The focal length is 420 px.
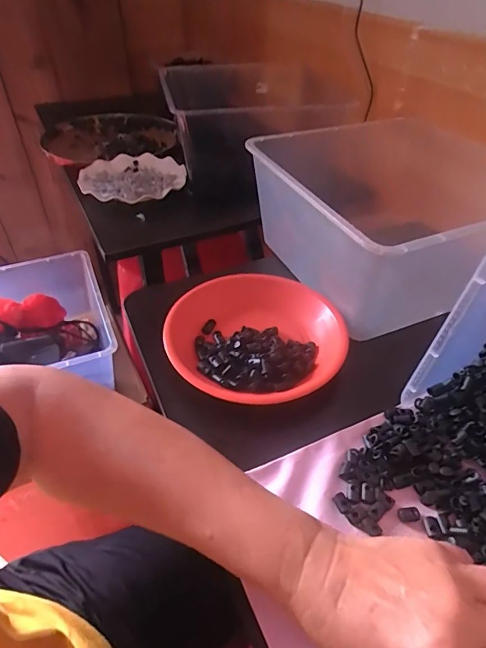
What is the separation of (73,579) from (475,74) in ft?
2.61

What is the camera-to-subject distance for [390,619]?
0.22 meters

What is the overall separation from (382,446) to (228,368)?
16.3 centimetres

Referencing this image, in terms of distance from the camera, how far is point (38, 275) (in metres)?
0.83

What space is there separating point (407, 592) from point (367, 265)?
0.26 meters

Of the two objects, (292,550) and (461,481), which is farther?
(461,481)

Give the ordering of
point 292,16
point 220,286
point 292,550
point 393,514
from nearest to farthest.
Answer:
point 292,550 → point 393,514 → point 220,286 → point 292,16

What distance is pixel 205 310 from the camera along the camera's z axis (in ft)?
1.63

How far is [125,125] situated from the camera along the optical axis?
38.95 inches

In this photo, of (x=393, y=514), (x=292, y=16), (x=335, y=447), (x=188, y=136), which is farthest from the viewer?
(x=292, y=16)

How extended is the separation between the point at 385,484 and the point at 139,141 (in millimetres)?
892

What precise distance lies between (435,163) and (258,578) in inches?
26.94

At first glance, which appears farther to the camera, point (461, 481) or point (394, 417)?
point (394, 417)

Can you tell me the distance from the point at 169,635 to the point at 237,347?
0.913 ft

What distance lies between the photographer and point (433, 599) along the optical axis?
0.23 meters

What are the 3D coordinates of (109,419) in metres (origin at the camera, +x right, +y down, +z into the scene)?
(-0.093, 0.066, 0.291)

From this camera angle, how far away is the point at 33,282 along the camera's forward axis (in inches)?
33.21

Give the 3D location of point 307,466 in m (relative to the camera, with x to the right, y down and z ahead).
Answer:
(0.056, 0.123, 0.362)

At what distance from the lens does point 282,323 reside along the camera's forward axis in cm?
49.4

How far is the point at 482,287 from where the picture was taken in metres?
0.32

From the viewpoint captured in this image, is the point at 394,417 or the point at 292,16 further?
the point at 292,16

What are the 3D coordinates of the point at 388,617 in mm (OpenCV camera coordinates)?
(77, 156, 224)

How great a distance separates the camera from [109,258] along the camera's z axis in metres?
0.62
